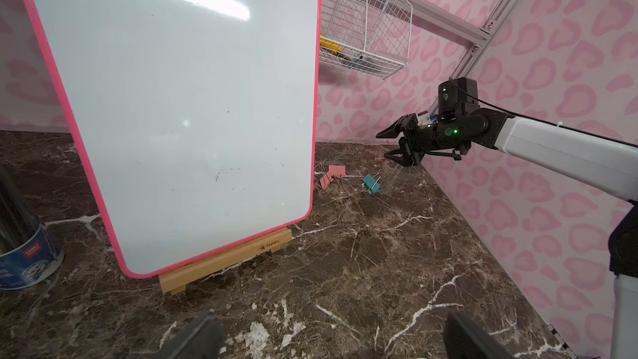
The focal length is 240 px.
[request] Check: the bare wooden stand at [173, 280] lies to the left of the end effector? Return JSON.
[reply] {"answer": true}
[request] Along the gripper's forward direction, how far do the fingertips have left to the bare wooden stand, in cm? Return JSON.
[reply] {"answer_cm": 16.0}
